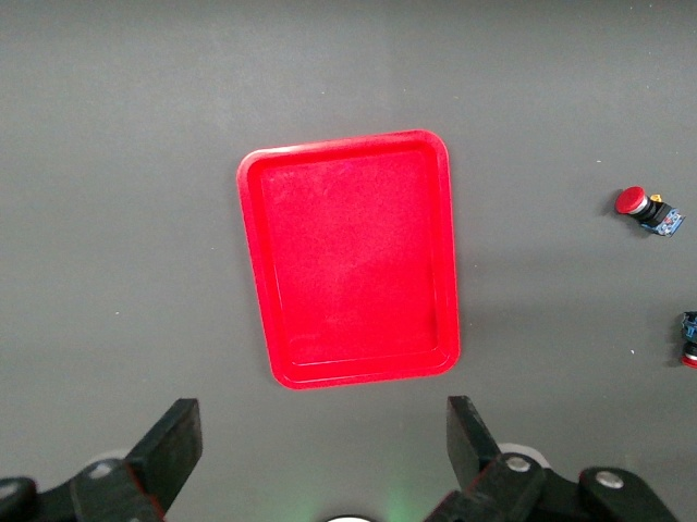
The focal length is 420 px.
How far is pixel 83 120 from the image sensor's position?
20.95 inches

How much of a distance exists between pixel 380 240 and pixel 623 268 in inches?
13.59

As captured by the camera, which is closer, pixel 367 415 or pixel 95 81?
pixel 95 81

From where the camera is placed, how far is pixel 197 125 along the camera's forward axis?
0.535 metres

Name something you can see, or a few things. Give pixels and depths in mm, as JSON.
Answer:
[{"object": "red tray", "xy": [253, 273], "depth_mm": 560}]

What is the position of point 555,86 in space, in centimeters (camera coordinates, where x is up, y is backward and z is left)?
(22.7, -52.8, -25.8)

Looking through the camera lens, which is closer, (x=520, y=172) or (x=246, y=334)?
(x=520, y=172)

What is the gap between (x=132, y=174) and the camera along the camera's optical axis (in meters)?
0.550

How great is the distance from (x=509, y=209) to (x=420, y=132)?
16.1 centimetres

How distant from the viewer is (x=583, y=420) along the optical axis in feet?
2.126

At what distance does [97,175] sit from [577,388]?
747 millimetres

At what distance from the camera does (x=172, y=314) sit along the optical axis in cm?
59.9

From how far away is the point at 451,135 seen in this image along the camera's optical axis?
542 millimetres

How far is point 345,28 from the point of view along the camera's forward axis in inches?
20.08

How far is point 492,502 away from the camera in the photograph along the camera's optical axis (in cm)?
8.6

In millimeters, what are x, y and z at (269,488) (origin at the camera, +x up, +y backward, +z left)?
(-360, -675, 132)

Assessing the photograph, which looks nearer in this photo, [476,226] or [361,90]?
[361,90]

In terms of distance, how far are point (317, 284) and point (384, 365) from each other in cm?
15.3
